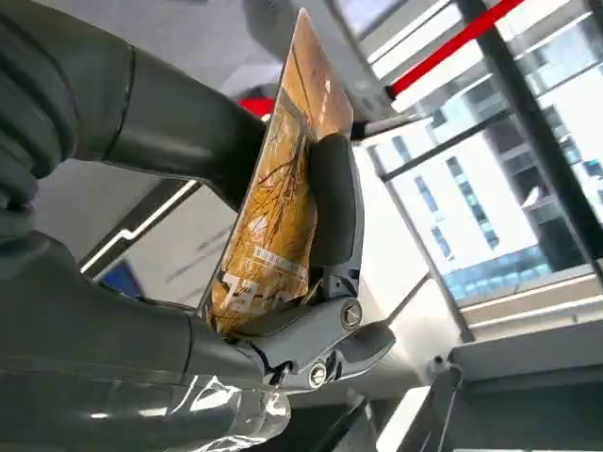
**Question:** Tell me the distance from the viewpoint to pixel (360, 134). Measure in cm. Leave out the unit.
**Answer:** 118.4

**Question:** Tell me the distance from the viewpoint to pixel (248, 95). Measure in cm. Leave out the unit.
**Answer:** 350.1

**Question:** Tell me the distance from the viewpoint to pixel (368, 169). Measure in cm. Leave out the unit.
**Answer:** 398.8

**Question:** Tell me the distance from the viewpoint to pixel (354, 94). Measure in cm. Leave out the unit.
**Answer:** 127.3

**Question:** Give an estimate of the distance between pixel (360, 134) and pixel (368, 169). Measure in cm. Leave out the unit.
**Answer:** 286.1

